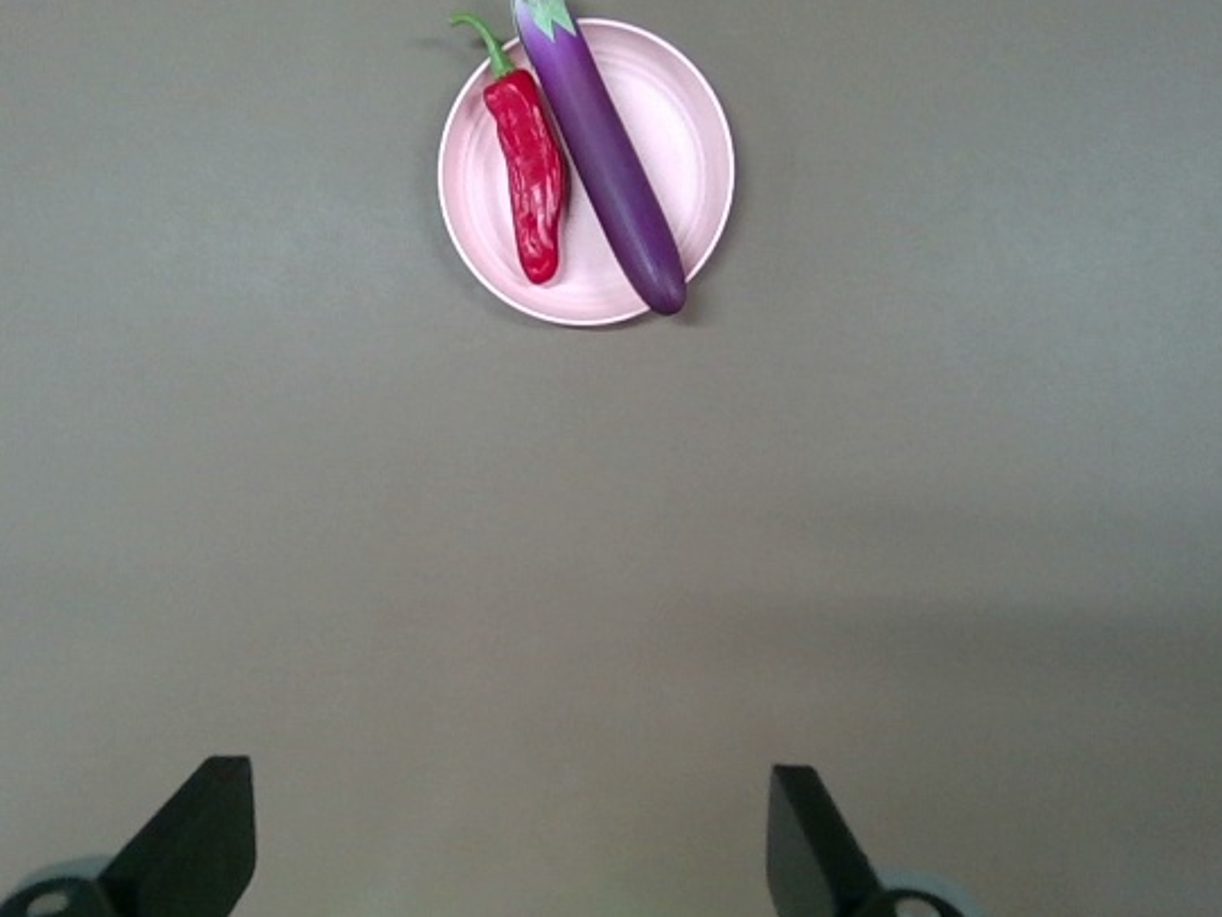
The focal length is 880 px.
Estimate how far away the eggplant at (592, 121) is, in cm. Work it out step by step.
Actual size ≈ 3.7 cm
Edges: (562, 136), (616, 111)
Size in the image = √((616 − 562)² + (136 − 111)²) = 60 px
Depth = focal length × actual size / size in the image = 880 × 3.7 / 60 = 54.3 cm
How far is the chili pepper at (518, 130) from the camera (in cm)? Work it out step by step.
Actual size ≈ 15.7 cm
Edges: (490, 31), (557, 263)
Size in the image = √((557 − 490)² + (263 − 31)²) = 241 px
Depth = focal length × actual size / size in the image = 880 × 15.7 / 241 = 57.3 cm
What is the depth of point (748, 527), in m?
0.638
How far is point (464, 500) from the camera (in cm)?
64.9
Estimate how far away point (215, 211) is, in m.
0.628
